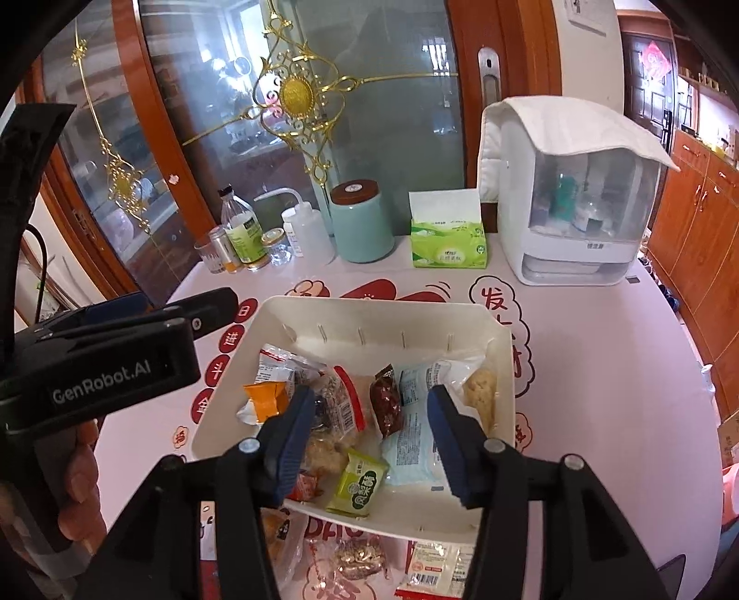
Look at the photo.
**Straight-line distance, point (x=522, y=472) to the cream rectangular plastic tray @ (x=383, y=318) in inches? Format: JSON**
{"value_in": 11.5}

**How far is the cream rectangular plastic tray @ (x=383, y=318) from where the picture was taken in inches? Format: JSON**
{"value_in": 13.8}

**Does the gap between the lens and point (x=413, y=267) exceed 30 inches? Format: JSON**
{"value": false}

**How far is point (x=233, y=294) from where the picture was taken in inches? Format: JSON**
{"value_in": 5.1}

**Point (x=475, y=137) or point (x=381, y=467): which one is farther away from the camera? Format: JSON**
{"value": "point (x=475, y=137)"}

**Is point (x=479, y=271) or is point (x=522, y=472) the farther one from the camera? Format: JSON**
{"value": "point (x=479, y=271)"}

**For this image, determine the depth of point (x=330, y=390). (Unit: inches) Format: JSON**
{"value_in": 12.4}

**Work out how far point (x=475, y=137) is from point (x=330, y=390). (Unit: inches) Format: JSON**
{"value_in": 19.1}

